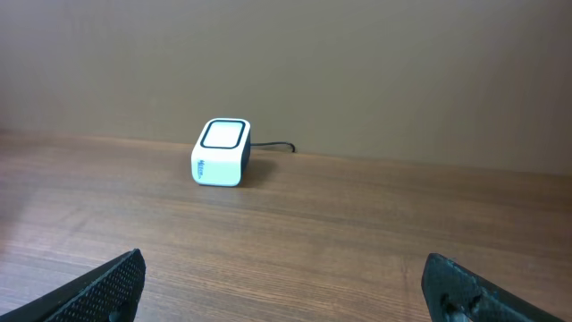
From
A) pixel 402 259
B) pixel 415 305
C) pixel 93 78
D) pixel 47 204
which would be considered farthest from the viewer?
pixel 93 78

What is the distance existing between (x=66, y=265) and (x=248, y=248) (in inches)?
8.58

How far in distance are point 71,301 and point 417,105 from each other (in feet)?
1.940

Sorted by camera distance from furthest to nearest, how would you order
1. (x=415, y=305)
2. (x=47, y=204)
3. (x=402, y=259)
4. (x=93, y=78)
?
(x=93, y=78) → (x=47, y=204) → (x=402, y=259) → (x=415, y=305)

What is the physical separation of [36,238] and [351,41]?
57.9 centimetres

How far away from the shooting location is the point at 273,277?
330 millimetres

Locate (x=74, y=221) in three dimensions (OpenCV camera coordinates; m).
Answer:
(-0.309, 0.091, 0.425)

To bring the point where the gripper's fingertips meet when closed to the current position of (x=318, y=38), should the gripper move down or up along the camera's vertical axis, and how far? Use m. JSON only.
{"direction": "up", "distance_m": 0.261}

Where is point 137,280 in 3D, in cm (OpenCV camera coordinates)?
(-4.6, 3.8, 9.1)

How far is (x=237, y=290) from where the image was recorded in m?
0.313

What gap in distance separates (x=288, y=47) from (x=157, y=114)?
1.139ft

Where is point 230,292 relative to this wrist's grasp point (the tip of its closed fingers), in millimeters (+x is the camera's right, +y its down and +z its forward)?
(-57, 108, 216)

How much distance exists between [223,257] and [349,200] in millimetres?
221

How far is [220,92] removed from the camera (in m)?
0.626

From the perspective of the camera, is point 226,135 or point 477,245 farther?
point 226,135

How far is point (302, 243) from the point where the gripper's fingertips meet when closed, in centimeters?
29.8

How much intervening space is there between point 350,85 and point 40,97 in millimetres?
769

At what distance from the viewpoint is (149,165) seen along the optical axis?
592 mm

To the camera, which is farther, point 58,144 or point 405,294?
point 58,144

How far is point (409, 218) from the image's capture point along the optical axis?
1.413 ft

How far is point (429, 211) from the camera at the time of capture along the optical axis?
44.7 cm

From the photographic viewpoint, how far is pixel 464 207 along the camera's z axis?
457 mm

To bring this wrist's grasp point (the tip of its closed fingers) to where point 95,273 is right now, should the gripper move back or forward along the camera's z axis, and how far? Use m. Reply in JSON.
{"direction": "back", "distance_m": 0.020}

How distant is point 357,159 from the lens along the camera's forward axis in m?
0.615

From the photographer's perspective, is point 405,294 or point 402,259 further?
point 402,259

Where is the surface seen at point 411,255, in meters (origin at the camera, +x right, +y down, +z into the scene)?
(0.161, 0.120, 0.361)

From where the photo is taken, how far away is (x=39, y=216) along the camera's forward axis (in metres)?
0.434
